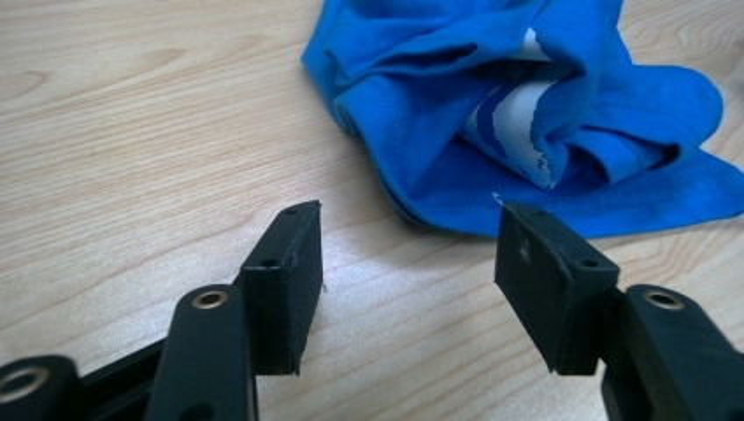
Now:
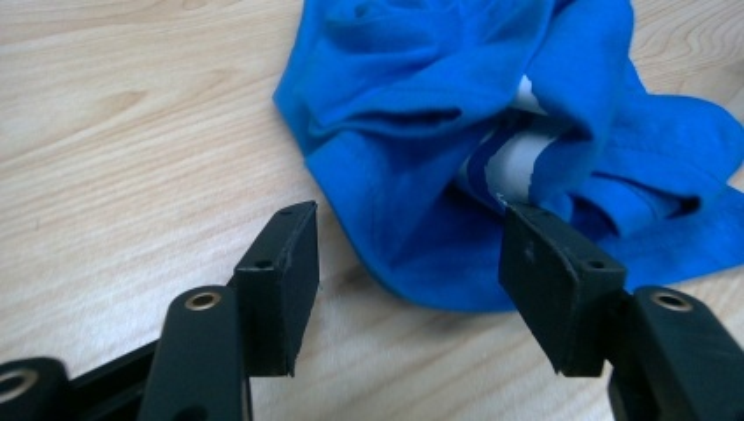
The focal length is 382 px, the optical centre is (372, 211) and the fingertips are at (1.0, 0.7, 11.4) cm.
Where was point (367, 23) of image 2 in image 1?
out of view
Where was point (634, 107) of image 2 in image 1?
[623, 74]
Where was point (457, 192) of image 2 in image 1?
[465, 143]
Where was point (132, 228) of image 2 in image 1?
[176, 160]
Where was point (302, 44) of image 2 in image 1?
[328, 14]
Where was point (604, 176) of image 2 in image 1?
[597, 129]
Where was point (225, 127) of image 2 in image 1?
[257, 82]
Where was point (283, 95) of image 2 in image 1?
[311, 56]
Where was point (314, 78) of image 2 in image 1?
[342, 37]
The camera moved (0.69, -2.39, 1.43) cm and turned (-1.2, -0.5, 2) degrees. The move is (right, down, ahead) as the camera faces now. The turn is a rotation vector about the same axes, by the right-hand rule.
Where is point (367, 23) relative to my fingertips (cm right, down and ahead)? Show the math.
Match in image 1: out of view, so can't triangulate
Depth ≈ 13.6 cm
Right of the camera = (x − centre x) × depth / focal length = (367 − 372) × 13.6 / 382 = -0.2 cm
Down from the camera = (y − centre y) × depth / focal length = (23 − 211) × 13.6 / 382 = -6.7 cm
From the fingertips = (right, down, depth) − fingertips = (-0.2, -6.7, 13.6) − (1.0, 0.7, 11.4) = (-1.2, -7.4, 2.2) cm
Between the fingers? no
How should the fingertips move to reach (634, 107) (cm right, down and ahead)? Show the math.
Match in image 1: (623, 74)
Lens distortion: small
Without the rotation = (623, 74) rotated by (1.2, 0.5, -2) degrees = (625, 55)
Parallax in y = 55 − 107 = -52 px
Pixels from centre = 55 − 211 = -156 px
Depth = (focal length × move down − pixels from centre × move ahead) / parallax = (382 × (-2.39) − (-156) × 1.43) / (-52) = (-912.98 − (-223.08)) / (-52) = -689.9 / (-52) = 13.3 cm
Right of the camera = (x − centre x) × depth / focal length = (634 − 372) × 13.3 / 382 = 9.1 cm
Down from the camera = (y − centre y) × depth / focal length = (107 − 211) × 13.3 / 382 = -3.6 cm
From the fingertips = (right, down, depth) − fingertips = (9.1, -3.6, 13.3) − (1.0, 0.7, 11.4) = (8.1, -4.3, 1.9) cm
Between the fingers? no
